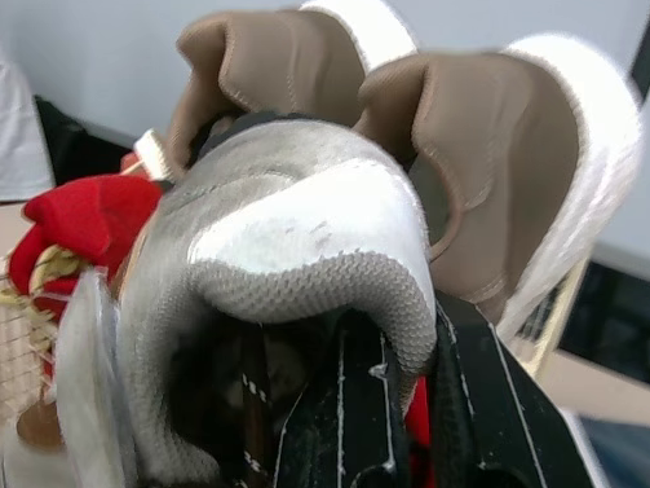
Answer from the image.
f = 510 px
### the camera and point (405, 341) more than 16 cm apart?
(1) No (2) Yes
(1)

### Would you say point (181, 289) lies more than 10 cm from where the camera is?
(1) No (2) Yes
(1)

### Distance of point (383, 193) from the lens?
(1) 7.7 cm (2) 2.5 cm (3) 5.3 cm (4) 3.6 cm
(1)

